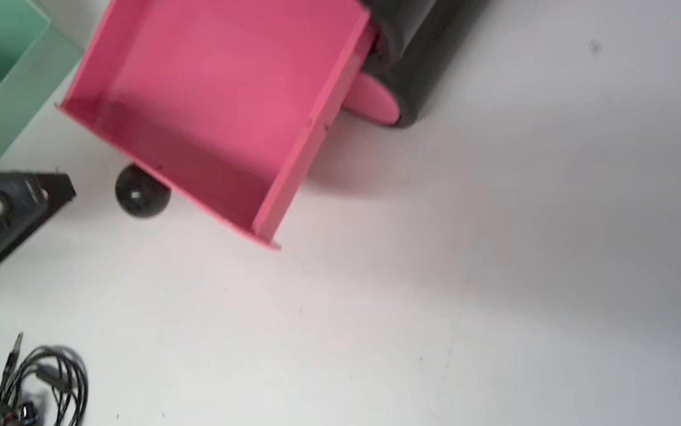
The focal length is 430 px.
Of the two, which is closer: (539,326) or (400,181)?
(539,326)

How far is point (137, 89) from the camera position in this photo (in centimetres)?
26.4

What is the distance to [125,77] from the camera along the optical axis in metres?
0.269

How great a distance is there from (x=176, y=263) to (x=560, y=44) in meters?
0.276

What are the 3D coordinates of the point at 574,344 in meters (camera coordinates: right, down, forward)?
(0.111, 0.060, 0.233)

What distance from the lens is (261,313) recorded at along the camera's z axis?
27.4cm

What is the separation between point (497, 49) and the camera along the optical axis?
29.1 cm

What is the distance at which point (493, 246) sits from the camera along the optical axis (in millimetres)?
255

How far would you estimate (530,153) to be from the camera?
0.874 feet

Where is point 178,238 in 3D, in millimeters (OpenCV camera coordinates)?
(-121, 18, 306)

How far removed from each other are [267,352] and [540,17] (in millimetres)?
254

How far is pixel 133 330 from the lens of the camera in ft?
0.958

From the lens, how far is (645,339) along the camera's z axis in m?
0.228

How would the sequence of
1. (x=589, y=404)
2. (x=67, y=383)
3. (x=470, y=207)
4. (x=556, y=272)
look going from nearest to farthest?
(x=589, y=404) < (x=556, y=272) < (x=470, y=207) < (x=67, y=383)

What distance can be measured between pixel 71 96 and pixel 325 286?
195 millimetres

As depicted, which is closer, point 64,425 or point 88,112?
point 88,112

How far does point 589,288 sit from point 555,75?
115mm

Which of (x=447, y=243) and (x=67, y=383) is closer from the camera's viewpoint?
(x=447, y=243)

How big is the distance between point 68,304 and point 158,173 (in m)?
0.179

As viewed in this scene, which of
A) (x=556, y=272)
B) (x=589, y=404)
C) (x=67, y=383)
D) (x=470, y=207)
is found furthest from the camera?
(x=67, y=383)

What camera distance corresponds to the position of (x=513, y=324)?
0.791 ft

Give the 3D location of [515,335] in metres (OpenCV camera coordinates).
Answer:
(0.086, 0.059, 0.239)

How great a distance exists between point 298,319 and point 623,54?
0.230m
